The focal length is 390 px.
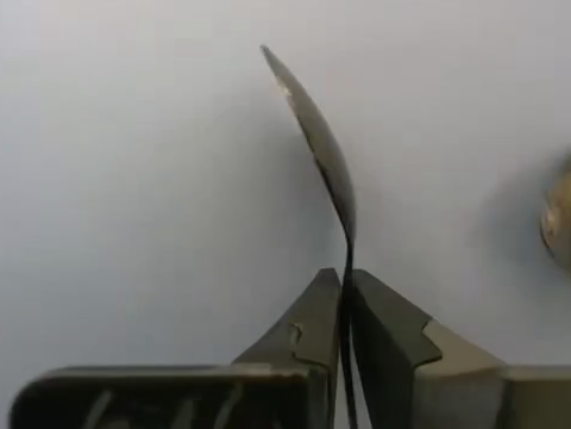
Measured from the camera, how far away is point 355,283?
9.3cm

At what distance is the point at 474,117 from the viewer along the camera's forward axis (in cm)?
11.8

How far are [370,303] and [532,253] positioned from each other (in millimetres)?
64

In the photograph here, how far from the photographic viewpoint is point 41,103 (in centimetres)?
12.6

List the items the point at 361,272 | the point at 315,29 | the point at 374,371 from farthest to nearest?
the point at 315,29 → the point at 361,272 → the point at 374,371

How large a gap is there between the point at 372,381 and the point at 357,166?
63 millimetres

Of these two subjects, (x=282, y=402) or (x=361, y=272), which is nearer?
(x=282, y=402)

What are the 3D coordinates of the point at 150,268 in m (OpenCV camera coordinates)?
(-0.040, 0.016, 0.116)

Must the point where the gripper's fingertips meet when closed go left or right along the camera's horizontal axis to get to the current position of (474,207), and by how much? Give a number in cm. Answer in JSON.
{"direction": "right", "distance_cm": 4.0}

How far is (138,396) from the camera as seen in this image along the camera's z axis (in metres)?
0.04

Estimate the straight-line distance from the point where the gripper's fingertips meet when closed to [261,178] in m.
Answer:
0.04

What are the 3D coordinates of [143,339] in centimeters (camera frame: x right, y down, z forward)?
(-4.1, 3.6, 11.3)

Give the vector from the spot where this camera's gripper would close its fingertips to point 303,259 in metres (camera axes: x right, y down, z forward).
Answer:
(-0.012, -0.007, 0.005)

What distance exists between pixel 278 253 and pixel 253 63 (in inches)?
2.40

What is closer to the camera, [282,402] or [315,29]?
[282,402]

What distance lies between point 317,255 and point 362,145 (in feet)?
0.12

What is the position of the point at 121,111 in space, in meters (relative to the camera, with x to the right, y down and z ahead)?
(-0.051, -0.032, 0.124)

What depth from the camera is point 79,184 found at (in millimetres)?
121

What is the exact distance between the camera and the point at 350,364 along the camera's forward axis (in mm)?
106

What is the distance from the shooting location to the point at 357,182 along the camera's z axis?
0.383ft

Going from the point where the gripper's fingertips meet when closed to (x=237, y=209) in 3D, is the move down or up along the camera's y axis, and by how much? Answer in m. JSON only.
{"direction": "up", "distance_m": 0.022}

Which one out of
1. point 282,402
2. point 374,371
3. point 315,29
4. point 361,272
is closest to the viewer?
point 282,402

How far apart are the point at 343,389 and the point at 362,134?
0.07 metres

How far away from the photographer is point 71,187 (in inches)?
4.78

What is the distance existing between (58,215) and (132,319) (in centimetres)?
3.9

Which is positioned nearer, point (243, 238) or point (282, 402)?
point (282, 402)

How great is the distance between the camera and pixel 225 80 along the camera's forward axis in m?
0.12
